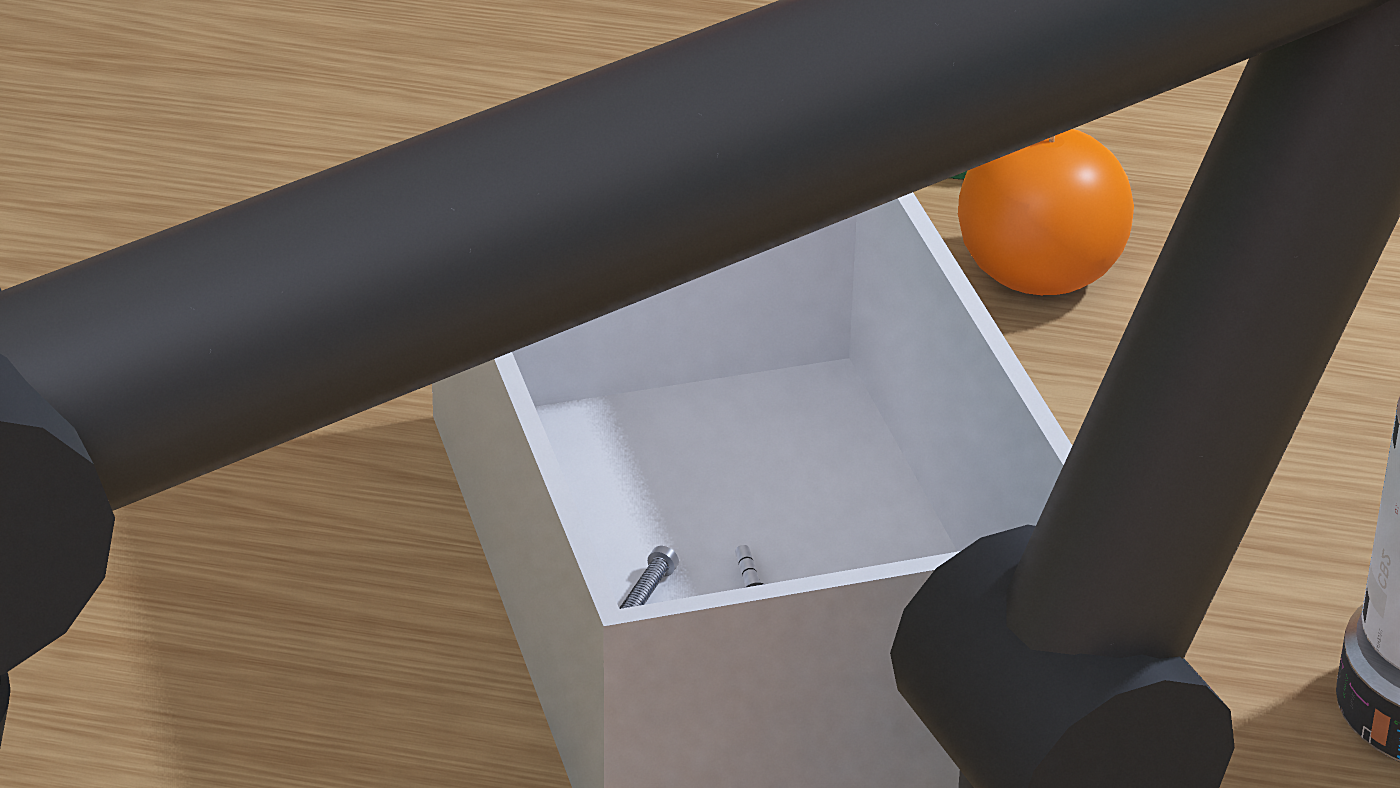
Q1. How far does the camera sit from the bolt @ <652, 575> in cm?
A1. 137.4cm or so.

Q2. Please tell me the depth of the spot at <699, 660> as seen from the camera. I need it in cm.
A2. 120.1cm or so.

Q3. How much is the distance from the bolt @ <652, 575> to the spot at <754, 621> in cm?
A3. Approximately 18.0cm.

